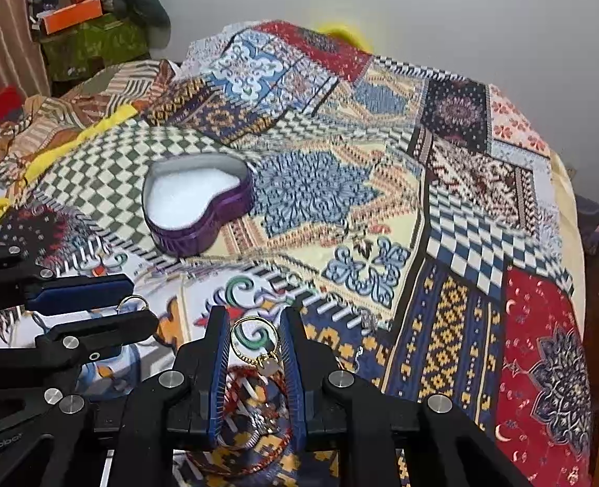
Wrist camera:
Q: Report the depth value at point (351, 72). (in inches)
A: About 24.1in.
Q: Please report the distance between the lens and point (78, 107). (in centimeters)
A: About 75.8cm.
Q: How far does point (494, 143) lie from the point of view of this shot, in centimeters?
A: About 49.3cm.
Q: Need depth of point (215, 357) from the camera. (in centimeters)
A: About 8.6cm.
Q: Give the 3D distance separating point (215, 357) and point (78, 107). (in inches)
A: About 40.6in.
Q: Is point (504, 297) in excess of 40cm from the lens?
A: No.
